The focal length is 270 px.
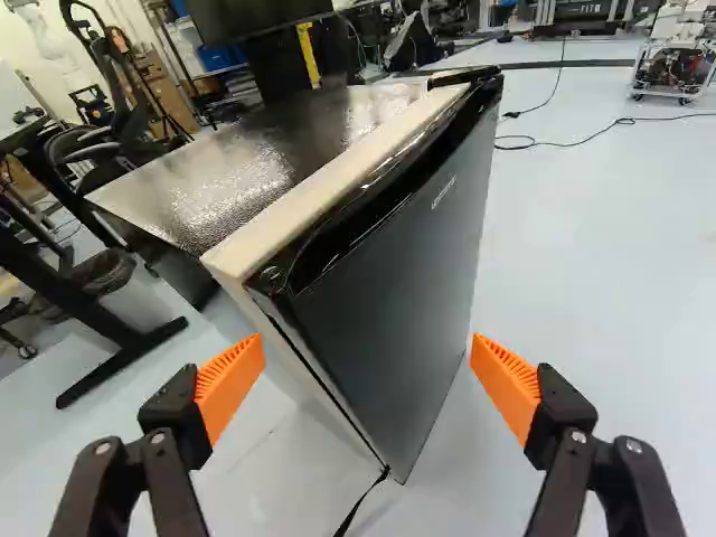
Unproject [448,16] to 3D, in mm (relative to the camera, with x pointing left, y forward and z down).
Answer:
(-1763, 5811, -5836)

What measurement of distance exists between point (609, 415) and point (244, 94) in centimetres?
545.6

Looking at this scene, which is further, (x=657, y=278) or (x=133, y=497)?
(x=657, y=278)

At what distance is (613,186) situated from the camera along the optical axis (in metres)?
1.426

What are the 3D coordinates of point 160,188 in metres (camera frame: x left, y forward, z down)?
(0.248, 0.316, -0.108)

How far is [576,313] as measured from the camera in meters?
0.956

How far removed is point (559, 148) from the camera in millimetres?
1809

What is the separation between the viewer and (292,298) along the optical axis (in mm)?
171

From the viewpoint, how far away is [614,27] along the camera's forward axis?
12.112 ft

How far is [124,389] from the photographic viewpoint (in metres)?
1.057

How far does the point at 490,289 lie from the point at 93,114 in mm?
3504

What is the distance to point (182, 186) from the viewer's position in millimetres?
306

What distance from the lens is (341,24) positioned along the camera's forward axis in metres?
3.488

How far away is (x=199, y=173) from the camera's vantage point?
325 mm

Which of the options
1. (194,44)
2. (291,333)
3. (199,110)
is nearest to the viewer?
(291,333)

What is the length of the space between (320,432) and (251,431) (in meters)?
0.235

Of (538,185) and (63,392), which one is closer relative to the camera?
(63,392)

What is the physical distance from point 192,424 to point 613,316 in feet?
4.075

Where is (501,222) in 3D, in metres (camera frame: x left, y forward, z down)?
(-0.680, 1.364, -0.290)

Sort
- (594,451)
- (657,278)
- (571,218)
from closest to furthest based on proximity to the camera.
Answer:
(594,451), (657,278), (571,218)

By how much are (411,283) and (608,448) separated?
0.226m

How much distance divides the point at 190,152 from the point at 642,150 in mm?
2406

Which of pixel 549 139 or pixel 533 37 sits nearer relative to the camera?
pixel 549 139
